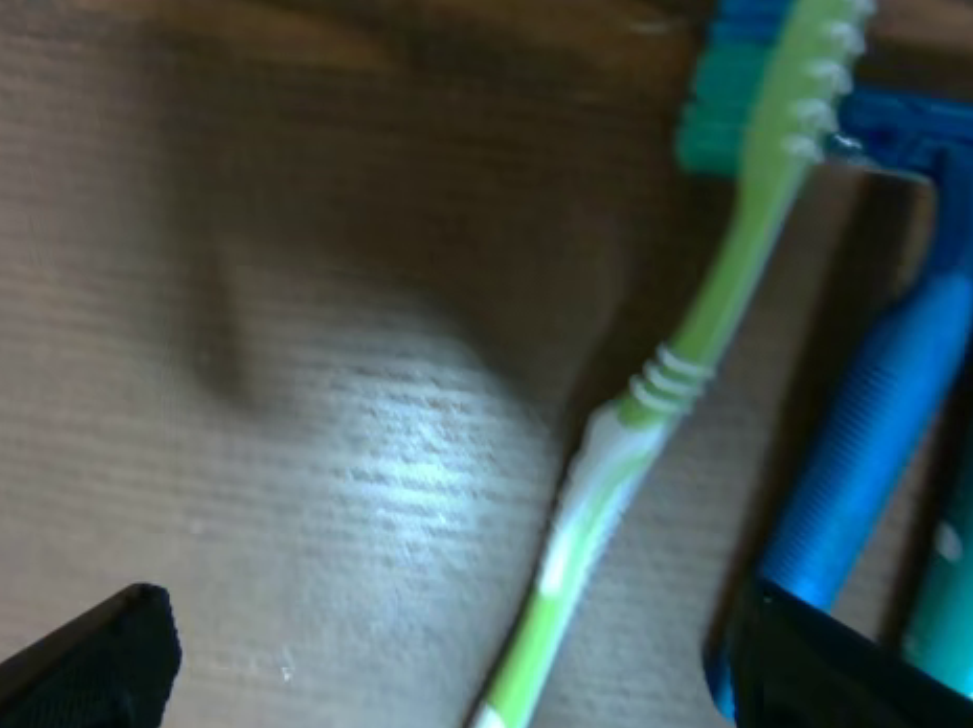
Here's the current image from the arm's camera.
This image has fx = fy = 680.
Is the toothbrush at pixel (760, 137) beyond where the jaws end up after a 0.01 meters advance along their pointing direction?

Yes.

how do i move the hand so it points straight at the toothbrush at pixel (760, 137), left/right and up/down
I need it in meters. Answer in a sentence.

The planar move that aligns the end effector with the toothbrush at pixel (760, 137) is 0.047 meters to the right and 0.060 meters up.

